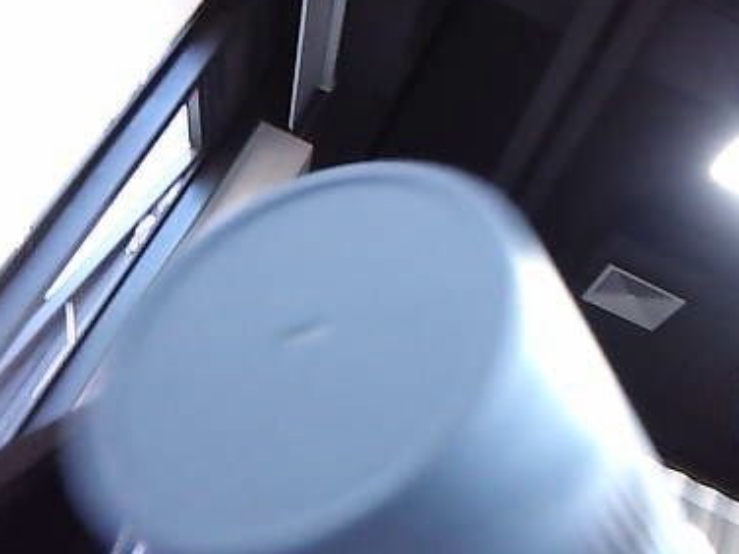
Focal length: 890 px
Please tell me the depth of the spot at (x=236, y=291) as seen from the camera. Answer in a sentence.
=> The distance between the lens and the spot at (x=236, y=291) is 9.7 centimeters.
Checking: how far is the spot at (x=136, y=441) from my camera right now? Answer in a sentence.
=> From the lens, the spot at (x=136, y=441) is about 9.0 centimeters away.
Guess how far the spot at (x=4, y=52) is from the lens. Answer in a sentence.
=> Seen from the camera, the spot at (x=4, y=52) lies at a depth of 123.3 centimeters.
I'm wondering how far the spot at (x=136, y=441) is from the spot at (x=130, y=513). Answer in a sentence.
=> Taking depth into account, the spot at (x=130, y=513) and the spot at (x=136, y=441) are 0.7 centimeters apart.
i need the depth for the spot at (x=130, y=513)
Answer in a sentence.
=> The spot at (x=130, y=513) sits 8.6 centimeters from the camera.
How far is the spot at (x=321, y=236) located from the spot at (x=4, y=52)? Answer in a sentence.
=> The distance from the spot at (x=321, y=236) to the spot at (x=4, y=52) is 126.9 centimeters.
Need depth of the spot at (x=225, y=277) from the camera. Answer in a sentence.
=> The camera sees the spot at (x=225, y=277) at a depth of 9.9 centimeters.
